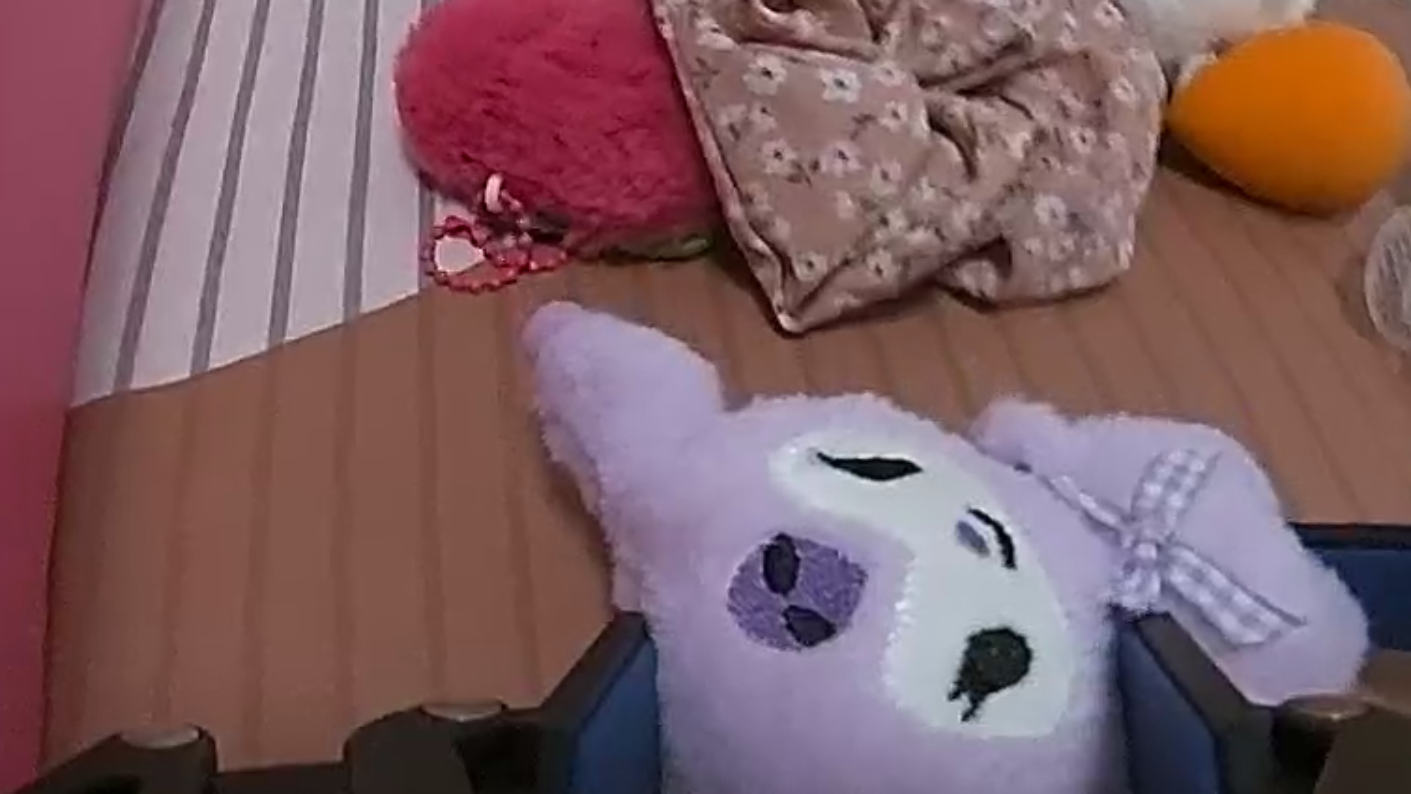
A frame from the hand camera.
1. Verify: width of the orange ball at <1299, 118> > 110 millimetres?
no
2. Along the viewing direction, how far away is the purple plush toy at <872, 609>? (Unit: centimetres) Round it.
It's 14 centimetres away.
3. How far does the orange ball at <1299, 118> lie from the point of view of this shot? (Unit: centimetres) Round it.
Its depth is about 28 centimetres.
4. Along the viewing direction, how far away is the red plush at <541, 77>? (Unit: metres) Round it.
It's 0.22 metres away.
